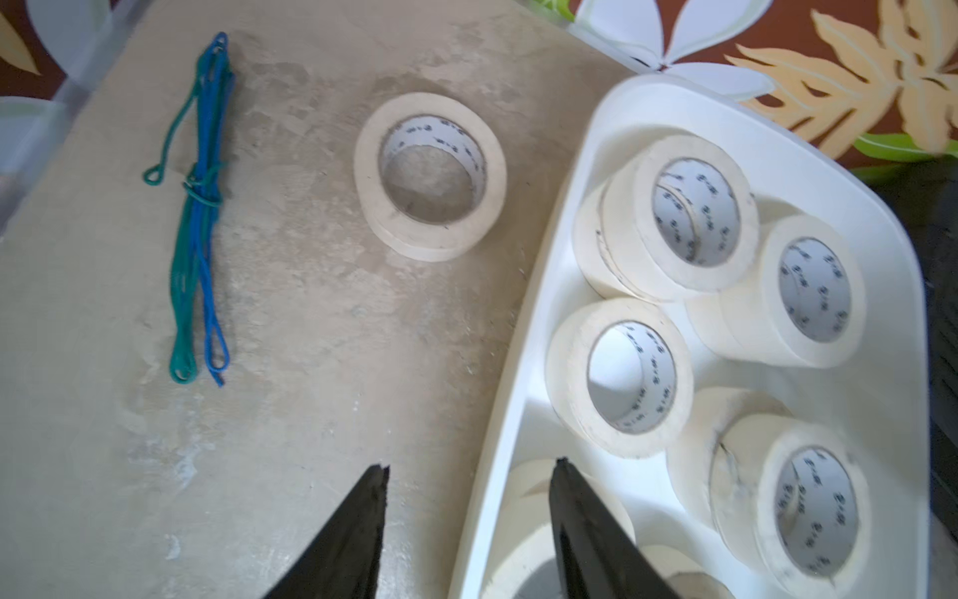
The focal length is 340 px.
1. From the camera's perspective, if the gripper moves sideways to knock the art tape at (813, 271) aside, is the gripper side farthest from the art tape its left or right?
left
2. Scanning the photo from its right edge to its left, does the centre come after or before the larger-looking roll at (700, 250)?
after
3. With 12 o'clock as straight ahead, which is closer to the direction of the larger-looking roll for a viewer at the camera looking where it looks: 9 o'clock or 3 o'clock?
3 o'clock
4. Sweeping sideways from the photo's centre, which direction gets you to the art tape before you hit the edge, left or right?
right
